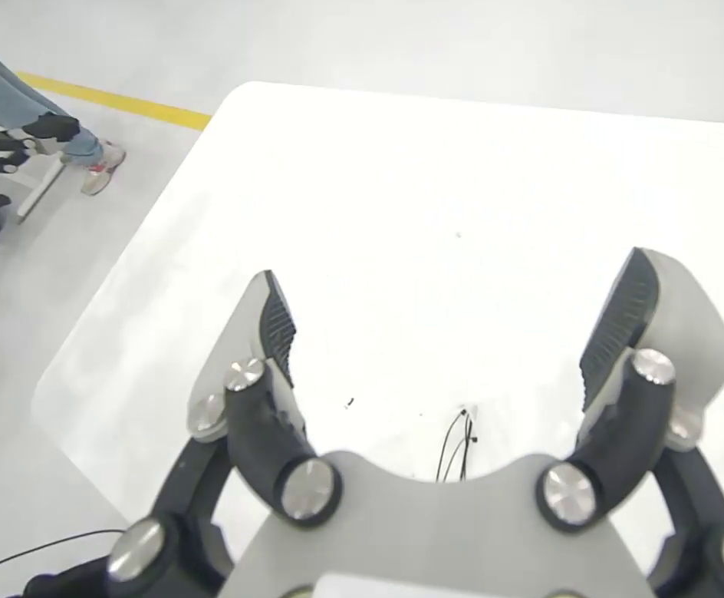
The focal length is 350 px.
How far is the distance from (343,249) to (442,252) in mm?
127

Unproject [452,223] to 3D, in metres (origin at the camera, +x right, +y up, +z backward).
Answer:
(0.103, 0.086, -0.367)

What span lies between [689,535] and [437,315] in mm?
293

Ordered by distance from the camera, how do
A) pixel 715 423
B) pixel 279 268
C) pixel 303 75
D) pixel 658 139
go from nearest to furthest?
pixel 715 423 → pixel 658 139 → pixel 279 268 → pixel 303 75

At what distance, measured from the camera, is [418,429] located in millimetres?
336

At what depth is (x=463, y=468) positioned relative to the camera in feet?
1.00

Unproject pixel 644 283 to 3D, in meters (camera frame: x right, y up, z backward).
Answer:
(0.074, 0.003, -0.076)

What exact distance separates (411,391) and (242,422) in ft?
0.93

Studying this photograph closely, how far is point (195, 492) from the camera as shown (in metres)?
0.09

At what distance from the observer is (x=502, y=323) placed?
1.038ft

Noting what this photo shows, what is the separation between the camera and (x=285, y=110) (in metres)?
0.55

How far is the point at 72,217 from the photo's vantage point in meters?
2.17

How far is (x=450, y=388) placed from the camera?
32.9 centimetres

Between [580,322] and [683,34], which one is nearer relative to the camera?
[580,322]

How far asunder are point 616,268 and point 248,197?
493mm

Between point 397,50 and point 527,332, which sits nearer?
point 527,332

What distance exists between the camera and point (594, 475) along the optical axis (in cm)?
5.8

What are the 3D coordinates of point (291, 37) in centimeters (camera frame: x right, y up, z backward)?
(-37.4, 142.5, -180.6)

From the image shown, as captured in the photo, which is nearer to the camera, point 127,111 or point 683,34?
point 683,34

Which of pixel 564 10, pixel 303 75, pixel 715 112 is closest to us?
pixel 715 112

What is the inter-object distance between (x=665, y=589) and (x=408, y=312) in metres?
0.31

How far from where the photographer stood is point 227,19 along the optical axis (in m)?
2.13

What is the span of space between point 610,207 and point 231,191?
1.708 ft
